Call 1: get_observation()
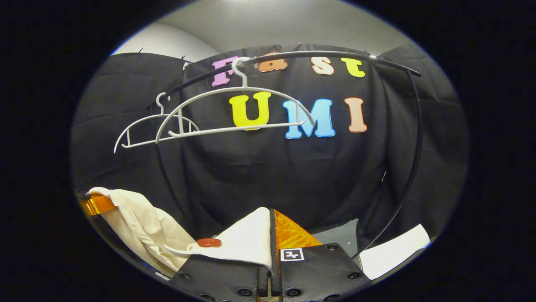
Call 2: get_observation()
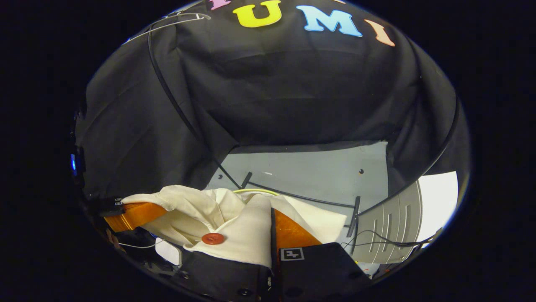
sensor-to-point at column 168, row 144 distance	69.4 cm
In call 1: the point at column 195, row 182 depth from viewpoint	104.3 cm
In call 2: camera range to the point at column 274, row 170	105.1 cm
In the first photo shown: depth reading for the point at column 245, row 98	90.2 cm
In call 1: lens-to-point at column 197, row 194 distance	106.3 cm
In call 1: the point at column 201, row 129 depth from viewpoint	100.1 cm
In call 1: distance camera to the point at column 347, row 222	111.4 cm
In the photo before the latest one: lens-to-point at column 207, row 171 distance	104.1 cm
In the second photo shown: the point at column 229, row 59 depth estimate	60.9 cm
